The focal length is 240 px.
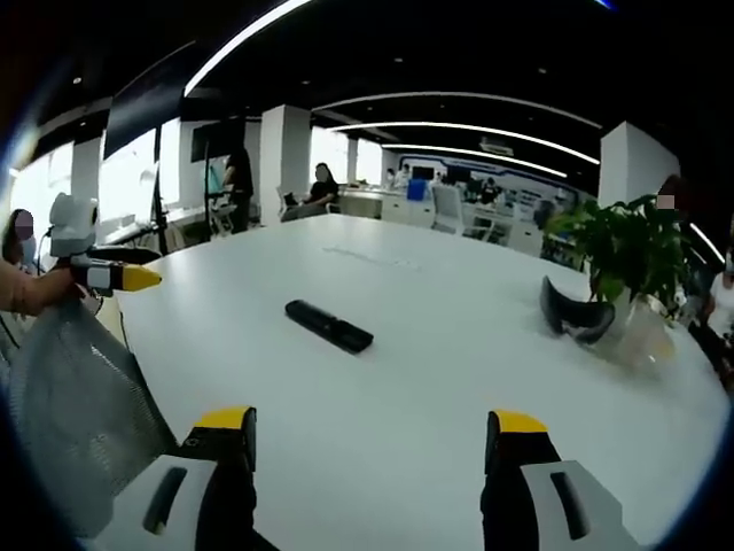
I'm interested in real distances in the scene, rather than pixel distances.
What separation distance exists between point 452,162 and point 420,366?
17.976 feet

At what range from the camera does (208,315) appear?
33.9 centimetres

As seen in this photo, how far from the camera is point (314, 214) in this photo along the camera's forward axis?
2548mm

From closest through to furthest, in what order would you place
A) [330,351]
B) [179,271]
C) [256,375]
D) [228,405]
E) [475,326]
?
[228,405] < [256,375] < [330,351] < [475,326] < [179,271]

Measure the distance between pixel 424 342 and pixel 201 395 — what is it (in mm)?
289

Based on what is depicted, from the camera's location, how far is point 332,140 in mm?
4202

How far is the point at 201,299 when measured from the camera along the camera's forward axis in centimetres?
38.1

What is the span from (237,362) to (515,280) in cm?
65.0

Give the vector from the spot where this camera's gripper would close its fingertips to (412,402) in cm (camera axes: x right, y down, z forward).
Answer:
(3.4, 5.8, 10.2)

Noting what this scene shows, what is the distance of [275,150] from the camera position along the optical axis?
2819 mm

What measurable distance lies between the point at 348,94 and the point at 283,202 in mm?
1913

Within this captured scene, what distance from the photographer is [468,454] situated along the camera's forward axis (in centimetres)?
17.0

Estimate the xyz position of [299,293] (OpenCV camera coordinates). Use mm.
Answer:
(-124, 1, 430)

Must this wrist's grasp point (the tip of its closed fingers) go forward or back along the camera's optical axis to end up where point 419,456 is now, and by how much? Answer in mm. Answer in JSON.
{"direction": "forward", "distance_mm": 44}

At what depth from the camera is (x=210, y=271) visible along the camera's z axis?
0.499 m

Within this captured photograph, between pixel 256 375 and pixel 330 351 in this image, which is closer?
pixel 256 375

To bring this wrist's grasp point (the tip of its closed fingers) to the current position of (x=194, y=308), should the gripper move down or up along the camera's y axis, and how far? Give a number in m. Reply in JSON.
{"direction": "up", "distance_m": 0.028}

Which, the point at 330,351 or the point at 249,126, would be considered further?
the point at 249,126

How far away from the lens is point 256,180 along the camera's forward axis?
3.250 m

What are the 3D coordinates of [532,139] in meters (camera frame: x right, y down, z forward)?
(2.750, -2.562, 2.736)

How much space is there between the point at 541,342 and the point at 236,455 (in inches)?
16.79

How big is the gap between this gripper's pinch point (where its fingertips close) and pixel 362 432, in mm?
99

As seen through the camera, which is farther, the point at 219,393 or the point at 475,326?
the point at 475,326

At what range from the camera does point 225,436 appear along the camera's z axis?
2.78 inches

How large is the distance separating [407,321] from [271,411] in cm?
23.8

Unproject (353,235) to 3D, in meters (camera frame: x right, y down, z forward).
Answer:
(-0.051, -0.204, 0.852)

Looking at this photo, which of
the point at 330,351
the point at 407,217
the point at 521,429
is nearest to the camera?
the point at 521,429
